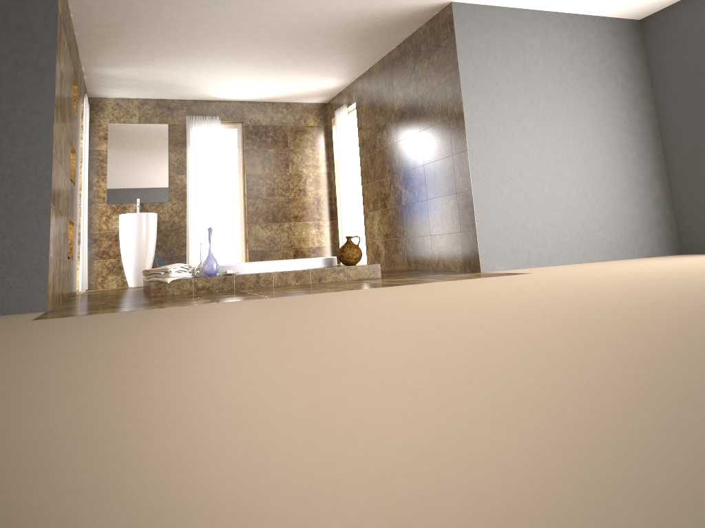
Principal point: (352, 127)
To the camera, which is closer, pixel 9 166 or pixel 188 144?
pixel 9 166

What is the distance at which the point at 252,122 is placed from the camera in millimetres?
8636

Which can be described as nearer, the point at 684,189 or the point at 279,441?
the point at 279,441

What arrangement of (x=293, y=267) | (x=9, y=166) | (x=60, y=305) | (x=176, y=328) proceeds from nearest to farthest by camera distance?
1. (x=176, y=328)
2. (x=9, y=166)
3. (x=60, y=305)
4. (x=293, y=267)

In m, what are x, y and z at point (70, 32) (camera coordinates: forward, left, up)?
(5.34, 2.53, 0.85)

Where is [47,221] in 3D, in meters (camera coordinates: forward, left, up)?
(4.04, 2.07, -0.64)

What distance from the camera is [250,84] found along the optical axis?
7.85m

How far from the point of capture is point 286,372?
4.33 feet

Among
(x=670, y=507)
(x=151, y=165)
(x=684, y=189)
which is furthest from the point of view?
(x=151, y=165)

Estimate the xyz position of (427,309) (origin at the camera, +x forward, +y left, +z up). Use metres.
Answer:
(2.43, -0.31, -0.75)

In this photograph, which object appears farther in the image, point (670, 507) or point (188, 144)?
point (188, 144)

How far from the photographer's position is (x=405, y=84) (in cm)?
653

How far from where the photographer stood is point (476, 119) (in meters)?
5.43

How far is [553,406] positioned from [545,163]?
493 cm

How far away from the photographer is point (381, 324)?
6.78ft

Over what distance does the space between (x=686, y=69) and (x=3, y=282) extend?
6153 mm

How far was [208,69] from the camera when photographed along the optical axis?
711 cm

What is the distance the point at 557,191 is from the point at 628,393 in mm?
4857

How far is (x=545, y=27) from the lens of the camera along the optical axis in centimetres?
597

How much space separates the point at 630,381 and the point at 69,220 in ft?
18.0

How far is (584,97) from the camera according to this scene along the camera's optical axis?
5945mm

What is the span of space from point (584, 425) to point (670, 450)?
13cm

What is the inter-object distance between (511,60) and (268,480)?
5398 mm
